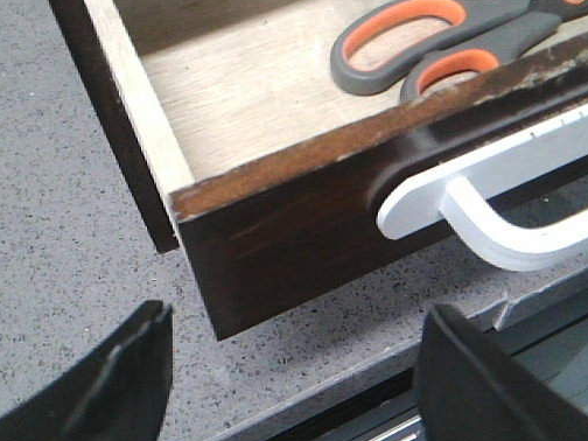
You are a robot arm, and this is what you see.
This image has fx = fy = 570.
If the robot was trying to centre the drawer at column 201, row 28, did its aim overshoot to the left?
No
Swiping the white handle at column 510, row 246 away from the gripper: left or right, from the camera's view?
Right
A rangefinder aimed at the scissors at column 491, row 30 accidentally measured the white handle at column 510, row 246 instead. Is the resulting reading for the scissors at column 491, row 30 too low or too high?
Too low
